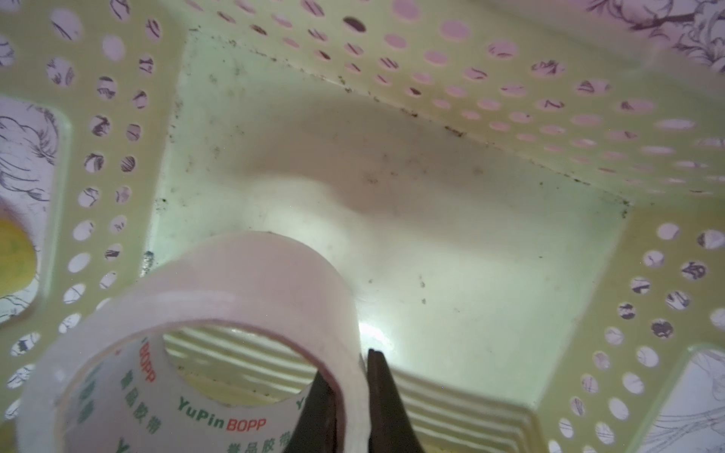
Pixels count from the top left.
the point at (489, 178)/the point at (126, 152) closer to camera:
the point at (126, 152)
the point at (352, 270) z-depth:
154 mm
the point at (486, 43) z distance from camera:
75 mm
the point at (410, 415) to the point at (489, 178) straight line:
152 mm
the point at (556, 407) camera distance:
163 mm
